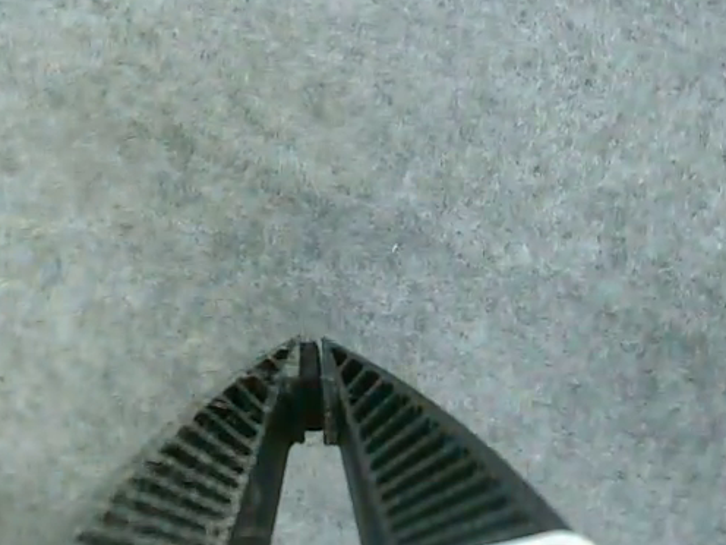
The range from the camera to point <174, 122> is 11.1 in.
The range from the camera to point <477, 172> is 11.0 in.
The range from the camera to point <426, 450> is 4.0 in.
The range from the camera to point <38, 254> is 11.1 in.
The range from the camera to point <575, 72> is 11.0 in.
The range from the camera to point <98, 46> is 11.3 in.
